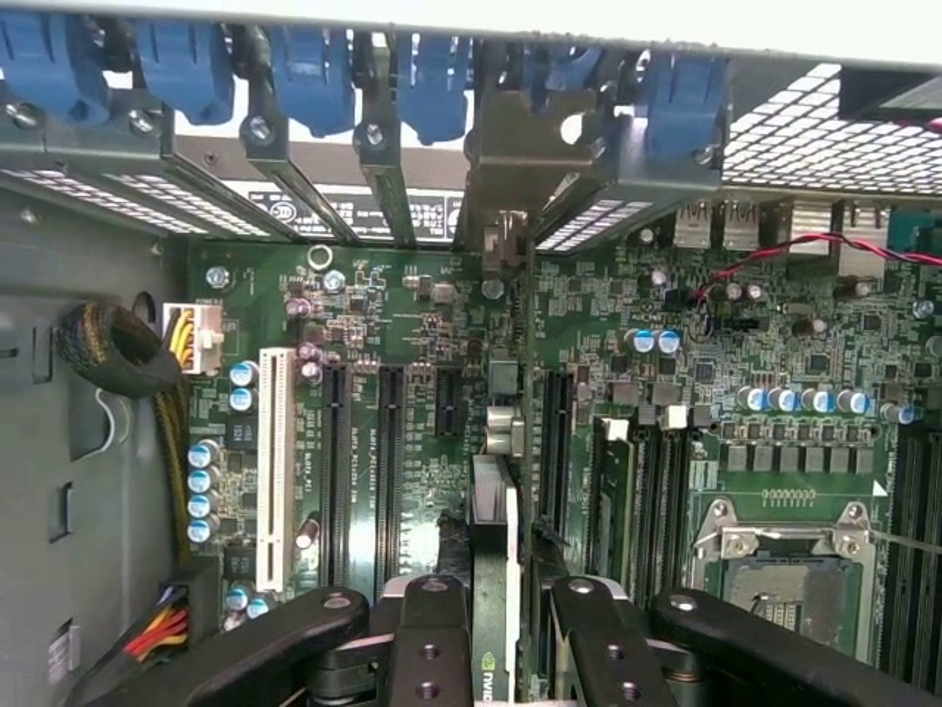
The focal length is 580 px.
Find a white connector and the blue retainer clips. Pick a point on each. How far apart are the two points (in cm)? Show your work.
White connector: at (273, 464), depth ≈ 20.3 cm
Blue retainer clips: at (317, 67), depth ≈ 8.9 cm
Offset in the image plane ≈ 9.4 cm
Depth offset = 20.3 − 8.9 = 11.4 cm
Distance = √(offset in the image plane² + depth offset²) = √(9.4² + 11.4²) = 14.8 cm
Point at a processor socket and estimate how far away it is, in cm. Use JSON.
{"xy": [780, 566], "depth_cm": 22.6}
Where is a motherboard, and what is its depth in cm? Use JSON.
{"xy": [370, 315], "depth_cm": 21.4}
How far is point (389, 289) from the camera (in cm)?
21.4
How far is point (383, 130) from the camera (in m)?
0.10
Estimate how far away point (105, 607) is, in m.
0.17
